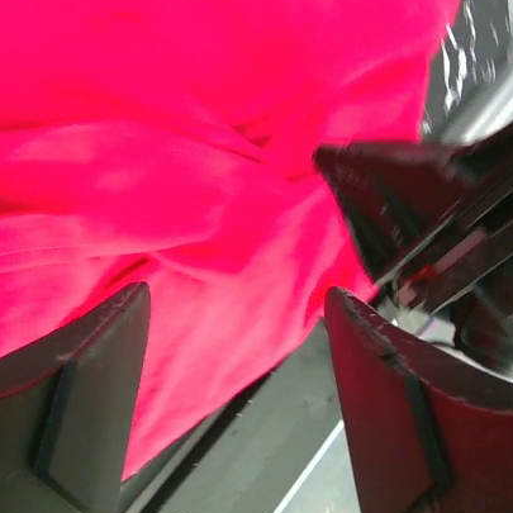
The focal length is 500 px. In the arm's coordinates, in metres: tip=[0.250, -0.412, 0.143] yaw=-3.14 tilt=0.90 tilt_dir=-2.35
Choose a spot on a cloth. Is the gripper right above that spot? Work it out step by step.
Cloth: at (88, 123)
Spot straight below the gripper: (90, 225)
Error right in the image: about 0.003 m
Error up in the image: about 0.045 m
Image right, in the arm's axes = (cos(yaw), sin(yaw)) = (cos(-3.14), sin(-3.14)) = (-1.000, -0.002)
Image up, in the arm's axes = (-sin(yaw), cos(yaw)) = (0.002, -1.000)
Move = error right * image right + error up * image up = 0.003 * (-1.000, -0.002) + 0.045 * (0.002, -1.000) = (-0.003, -0.045) m
Target = tip + move = (0.250, -0.412) + (-0.003, -0.045) = (0.247, -0.457) m
Length of the move = sqrt((-0.003)^2 + (-0.045)^2) = 0.045 m
Lined up (within 0.02 m)? 0.045 >= 0.02, so no
